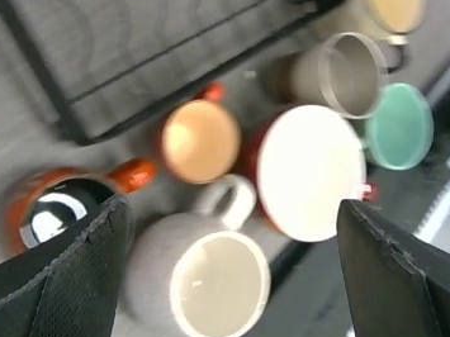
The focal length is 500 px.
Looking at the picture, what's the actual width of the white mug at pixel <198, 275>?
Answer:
3.8 inches
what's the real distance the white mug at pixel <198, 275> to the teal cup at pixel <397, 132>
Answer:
10.6 inches
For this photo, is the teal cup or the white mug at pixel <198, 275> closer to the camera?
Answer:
The white mug
